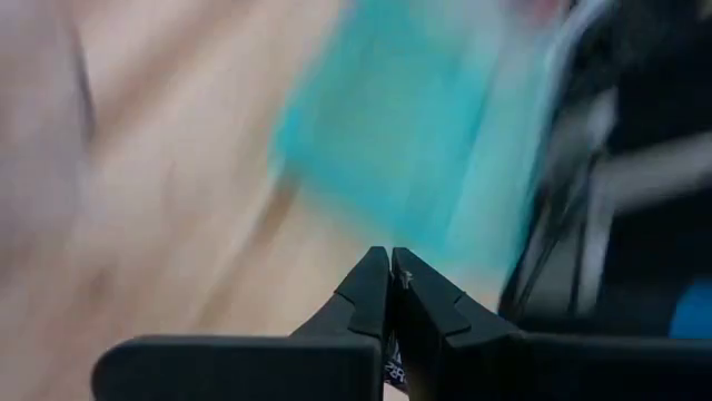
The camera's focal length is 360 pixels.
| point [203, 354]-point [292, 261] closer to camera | point [203, 354] |
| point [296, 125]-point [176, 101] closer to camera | point [176, 101] |
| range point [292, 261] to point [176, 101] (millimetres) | 120 |
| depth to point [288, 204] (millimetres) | 242 |
